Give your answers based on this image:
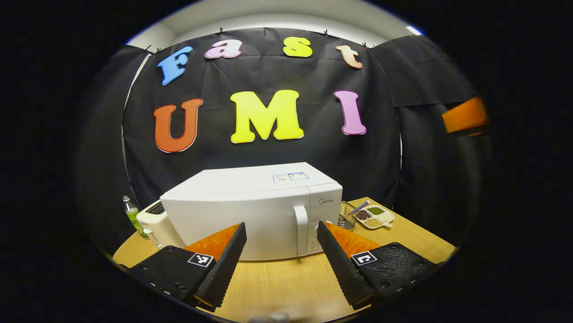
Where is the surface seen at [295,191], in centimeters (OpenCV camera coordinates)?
(1.6, 5.7, 25.7)

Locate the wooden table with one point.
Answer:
(287,282)

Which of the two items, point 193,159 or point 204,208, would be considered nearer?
point 204,208

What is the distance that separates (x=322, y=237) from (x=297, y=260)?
28.0 cm

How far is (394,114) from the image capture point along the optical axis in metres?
0.690

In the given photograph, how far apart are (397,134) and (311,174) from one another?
2.623ft

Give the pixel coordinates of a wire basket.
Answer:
[347, 217]

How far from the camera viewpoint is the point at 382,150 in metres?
0.725

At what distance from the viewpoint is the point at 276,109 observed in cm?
65.7

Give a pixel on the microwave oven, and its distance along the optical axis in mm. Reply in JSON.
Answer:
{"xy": [250, 211], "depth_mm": 244}

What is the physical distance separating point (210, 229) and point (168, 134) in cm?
59.7

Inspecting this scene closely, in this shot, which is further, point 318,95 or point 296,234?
point 318,95

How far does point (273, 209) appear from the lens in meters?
0.252

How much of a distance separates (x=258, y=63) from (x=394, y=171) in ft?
3.648

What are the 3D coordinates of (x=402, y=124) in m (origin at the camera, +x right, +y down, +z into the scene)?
(0.755, -0.288, 0.672)

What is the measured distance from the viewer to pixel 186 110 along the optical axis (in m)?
0.532

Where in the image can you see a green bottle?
(131,216)

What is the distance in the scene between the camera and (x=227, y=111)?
1.981ft

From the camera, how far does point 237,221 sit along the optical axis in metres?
0.244

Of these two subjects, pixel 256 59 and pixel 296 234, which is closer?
pixel 296 234

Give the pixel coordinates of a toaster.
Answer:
(155, 224)

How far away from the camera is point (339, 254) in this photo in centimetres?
7.4
